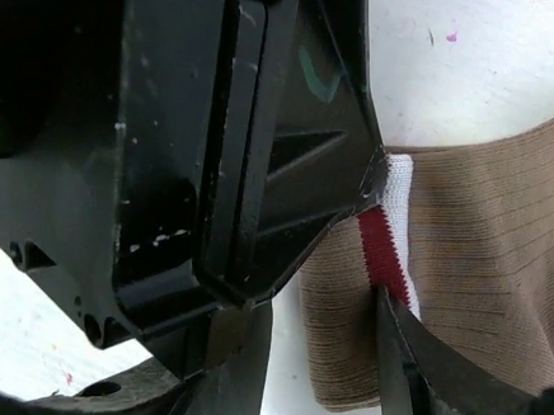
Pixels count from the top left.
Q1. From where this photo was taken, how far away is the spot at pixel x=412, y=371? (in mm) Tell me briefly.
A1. Roughly 80 millimetres.

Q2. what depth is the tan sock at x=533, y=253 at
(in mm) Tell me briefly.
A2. Estimated at 153 millimetres.

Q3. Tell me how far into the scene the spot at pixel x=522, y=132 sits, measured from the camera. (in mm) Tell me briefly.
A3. Depth: 155 millimetres.

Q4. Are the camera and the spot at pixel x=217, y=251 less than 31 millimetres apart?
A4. Nope.

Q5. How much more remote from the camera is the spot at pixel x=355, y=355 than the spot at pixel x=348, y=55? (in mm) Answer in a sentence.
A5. That's about 53 millimetres.

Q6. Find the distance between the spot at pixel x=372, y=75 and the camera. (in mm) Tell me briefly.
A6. Approximately 161 millimetres.

